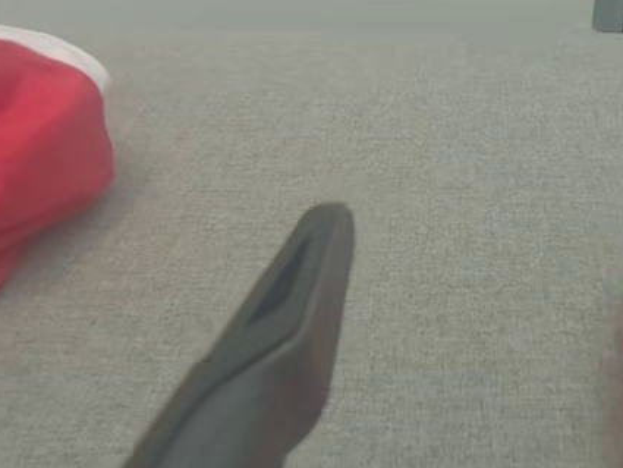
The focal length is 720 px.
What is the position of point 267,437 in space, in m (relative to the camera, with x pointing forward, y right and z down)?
(0.079, -0.004, 0.020)

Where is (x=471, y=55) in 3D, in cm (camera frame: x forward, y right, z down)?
(34.0, 7.5, -8.6)

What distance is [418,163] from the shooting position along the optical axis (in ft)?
0.872

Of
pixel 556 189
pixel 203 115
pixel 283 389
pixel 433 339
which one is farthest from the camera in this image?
pixel 203 115

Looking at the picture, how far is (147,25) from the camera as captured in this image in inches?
27.02

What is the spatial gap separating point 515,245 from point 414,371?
0.183ft

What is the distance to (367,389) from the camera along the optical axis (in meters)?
0.195

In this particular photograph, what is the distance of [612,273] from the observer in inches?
8.26

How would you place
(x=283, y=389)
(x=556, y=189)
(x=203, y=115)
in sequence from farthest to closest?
(x=203, y=115), (x=556, y=189), (x=283, y=389)

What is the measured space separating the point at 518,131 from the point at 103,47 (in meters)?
0.214

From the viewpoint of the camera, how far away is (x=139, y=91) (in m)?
0.332

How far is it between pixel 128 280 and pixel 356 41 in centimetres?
17.8

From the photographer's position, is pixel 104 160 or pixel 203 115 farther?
pixel 203 115

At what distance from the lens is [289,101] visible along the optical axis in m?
0.314

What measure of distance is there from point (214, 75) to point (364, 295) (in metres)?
0.162

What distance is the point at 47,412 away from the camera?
205mm

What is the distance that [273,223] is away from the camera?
0.814ft

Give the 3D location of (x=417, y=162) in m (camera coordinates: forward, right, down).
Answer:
(0.266, 0.038, -0.026)

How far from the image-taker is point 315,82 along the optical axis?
0.327m

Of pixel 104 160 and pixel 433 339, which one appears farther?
pixel 104 160

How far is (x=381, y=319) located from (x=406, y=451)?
41mm

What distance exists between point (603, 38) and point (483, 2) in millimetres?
281

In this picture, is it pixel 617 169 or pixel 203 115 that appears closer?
pixel 617 169
